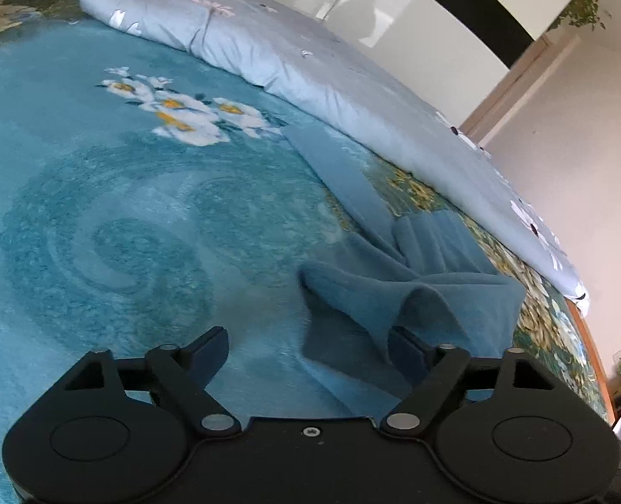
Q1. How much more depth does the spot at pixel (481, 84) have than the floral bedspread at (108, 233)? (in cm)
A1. 131.9

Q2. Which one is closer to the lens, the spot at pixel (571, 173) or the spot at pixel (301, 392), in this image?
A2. spot at pixel (301, 392)

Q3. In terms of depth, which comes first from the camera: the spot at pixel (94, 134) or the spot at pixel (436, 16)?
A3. spot at pixel (94, 134)

